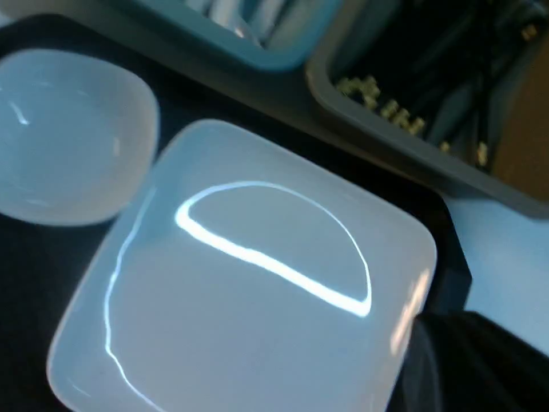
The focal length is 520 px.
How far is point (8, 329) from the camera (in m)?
0.352
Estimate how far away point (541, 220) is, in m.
0.369
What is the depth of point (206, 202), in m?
0.401
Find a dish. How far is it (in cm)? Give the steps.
Pixel: (52, 138)
Opposite edges: (36, 223), (82, 54)
Span in the image = sqrt((82 - 36)**2 + (223 - 54)**2) = 175 px
Physical span ~ 12.6 cm
Depth = focal length * physical span / span in the image = 520 * 12.6 / 175 = 37.4 cm
